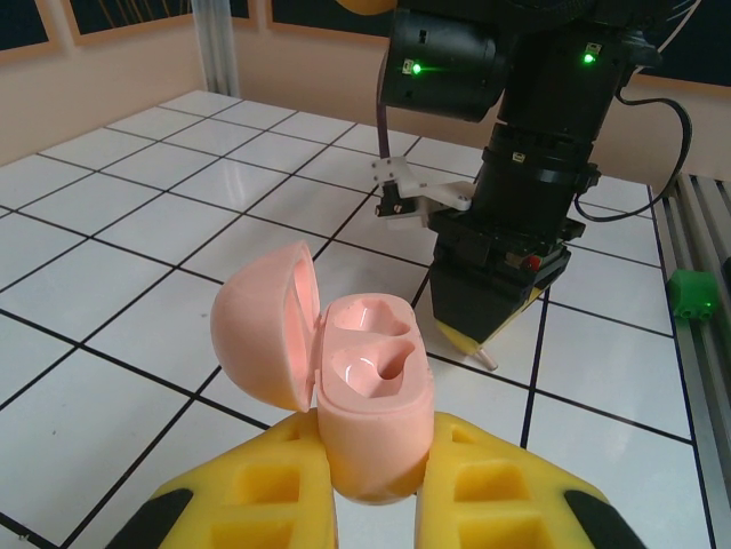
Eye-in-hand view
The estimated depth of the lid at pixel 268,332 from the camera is 68 millimeters.
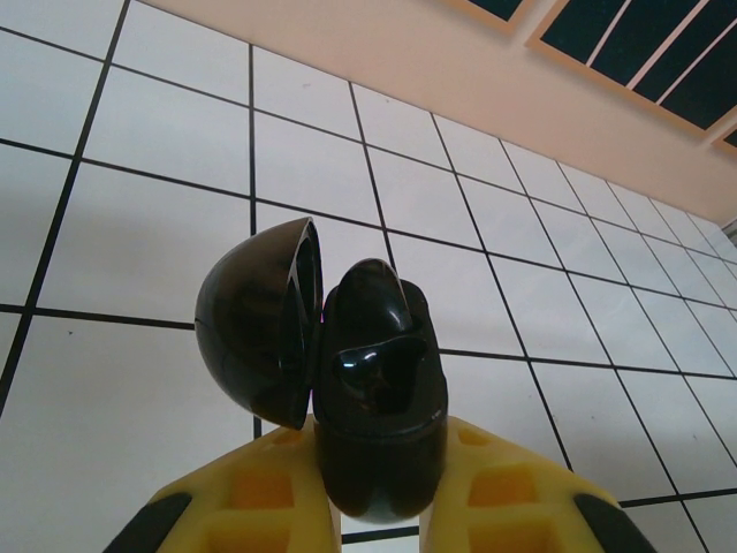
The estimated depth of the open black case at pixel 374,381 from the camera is 69 millimeters.
